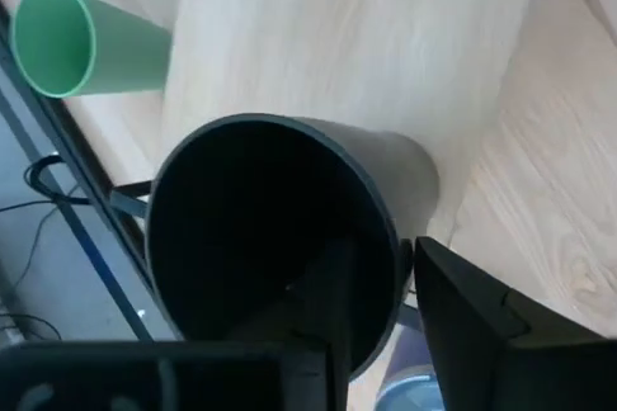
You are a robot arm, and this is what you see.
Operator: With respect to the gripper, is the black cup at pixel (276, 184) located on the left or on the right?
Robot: left
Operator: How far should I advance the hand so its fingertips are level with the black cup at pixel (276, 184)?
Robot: 0.054 m
